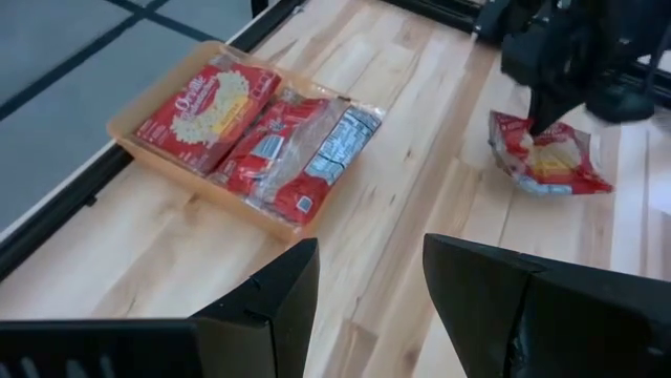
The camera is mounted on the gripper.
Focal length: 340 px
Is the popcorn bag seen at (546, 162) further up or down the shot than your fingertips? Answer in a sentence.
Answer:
In the shot, the popcorn bag seen at (546, 162) appears further up.
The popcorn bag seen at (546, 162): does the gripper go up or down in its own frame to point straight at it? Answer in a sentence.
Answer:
You'd move down.
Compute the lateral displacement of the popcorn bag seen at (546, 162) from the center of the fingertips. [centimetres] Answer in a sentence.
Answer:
My estimate is 26.8 cm to the right.
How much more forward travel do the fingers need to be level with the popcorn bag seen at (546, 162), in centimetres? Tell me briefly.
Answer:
34.3 cm forward.
